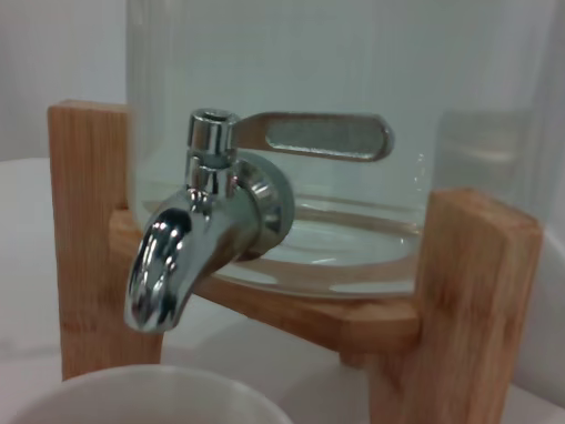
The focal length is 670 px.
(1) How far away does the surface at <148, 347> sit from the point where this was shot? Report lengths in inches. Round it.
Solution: 12 inches.
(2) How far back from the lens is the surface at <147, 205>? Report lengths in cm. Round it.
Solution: 24 centimetres.
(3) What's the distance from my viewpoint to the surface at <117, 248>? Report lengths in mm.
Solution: 260 millimetres.
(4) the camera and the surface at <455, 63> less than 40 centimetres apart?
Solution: Yes.
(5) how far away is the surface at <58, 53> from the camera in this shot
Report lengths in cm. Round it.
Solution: 65 centimetres.
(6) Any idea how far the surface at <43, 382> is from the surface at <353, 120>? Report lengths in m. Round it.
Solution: 0.25 metres.
